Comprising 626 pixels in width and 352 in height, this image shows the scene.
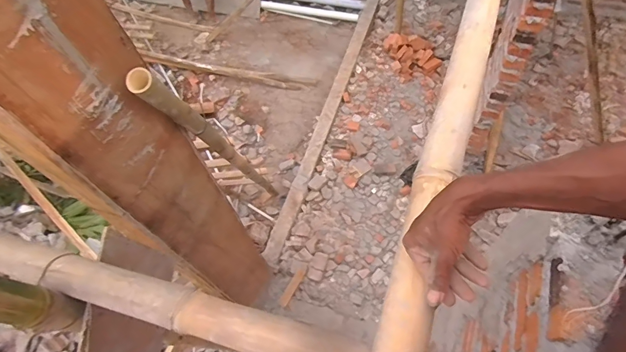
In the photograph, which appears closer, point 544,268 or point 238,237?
point 544,268

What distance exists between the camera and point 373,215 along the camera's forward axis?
2.713m

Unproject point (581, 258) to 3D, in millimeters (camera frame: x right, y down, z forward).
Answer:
(410, 126, 594)

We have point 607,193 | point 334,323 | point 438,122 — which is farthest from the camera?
point 334,323

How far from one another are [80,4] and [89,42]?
74 mm

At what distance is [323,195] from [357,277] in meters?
0.638

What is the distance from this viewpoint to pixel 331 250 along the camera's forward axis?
2.617 meters

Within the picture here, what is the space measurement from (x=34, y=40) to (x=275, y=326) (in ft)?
2.178

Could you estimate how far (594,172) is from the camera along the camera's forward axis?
0.346m

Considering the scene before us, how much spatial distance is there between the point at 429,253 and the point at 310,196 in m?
2.361

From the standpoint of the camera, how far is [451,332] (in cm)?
123.0

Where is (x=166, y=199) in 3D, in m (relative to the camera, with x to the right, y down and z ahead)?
(-0.454, 0.073, 1.205)

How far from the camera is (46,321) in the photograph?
57.1cm

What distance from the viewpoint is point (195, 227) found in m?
1.421

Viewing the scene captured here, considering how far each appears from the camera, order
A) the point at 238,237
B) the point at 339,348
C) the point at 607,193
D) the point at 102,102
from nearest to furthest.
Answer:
the point at 607,193 < the point at 339,348 < the point at 102,102 < the point at 238,237

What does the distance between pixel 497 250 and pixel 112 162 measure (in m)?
0.938

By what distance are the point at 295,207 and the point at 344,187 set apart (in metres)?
0.389

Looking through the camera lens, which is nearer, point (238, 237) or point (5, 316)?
point (5, 316)

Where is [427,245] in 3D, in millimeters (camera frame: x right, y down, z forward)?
(135, 82, 458)

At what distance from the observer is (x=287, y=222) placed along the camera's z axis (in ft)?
8.993

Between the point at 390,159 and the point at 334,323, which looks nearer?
the point at 334,323

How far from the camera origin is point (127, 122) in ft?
3.154

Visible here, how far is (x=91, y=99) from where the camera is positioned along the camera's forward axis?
845 mm
